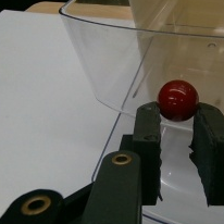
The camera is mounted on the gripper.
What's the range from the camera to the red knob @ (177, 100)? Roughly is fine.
10 centimeters.

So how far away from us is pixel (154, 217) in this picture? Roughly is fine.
20 centimeters.

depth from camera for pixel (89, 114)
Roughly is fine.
30 centimeters.

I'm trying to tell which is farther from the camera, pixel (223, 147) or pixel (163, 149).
Pixel (163, 149).

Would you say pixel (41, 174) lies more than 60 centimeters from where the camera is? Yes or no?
No.

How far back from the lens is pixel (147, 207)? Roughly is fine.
21 centimeters.

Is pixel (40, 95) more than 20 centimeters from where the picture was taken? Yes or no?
Yes.

